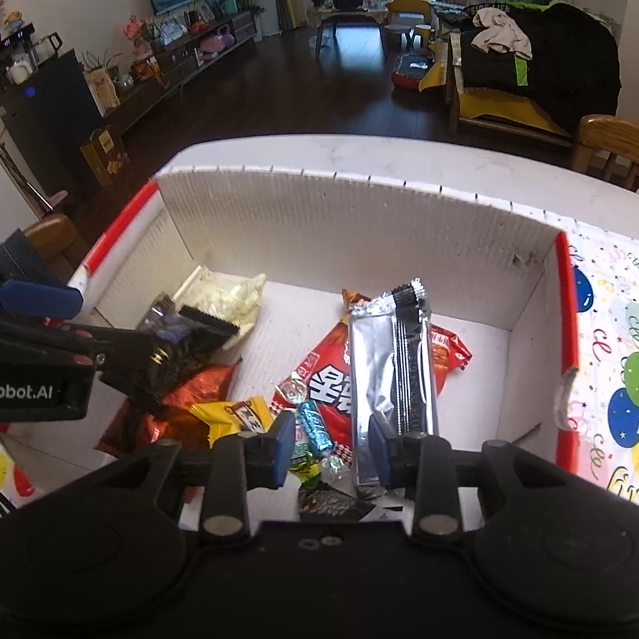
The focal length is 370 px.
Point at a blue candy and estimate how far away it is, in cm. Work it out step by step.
Location: (314, 430)
Endpoints: (303, 402), (326, 455)
Size in the image = sqrt((326 - 303)**2 + (455 - 402)**2) = 58 px
Actual size ~ 3.5 cm
Depth = focal length * actual size / size in the image = 370 * 3.5 / 58 = 22.3 cm
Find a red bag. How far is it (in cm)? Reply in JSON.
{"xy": [335, 379], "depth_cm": 22.6}
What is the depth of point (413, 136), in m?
1.693
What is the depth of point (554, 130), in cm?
138.4
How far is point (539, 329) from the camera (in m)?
0.185
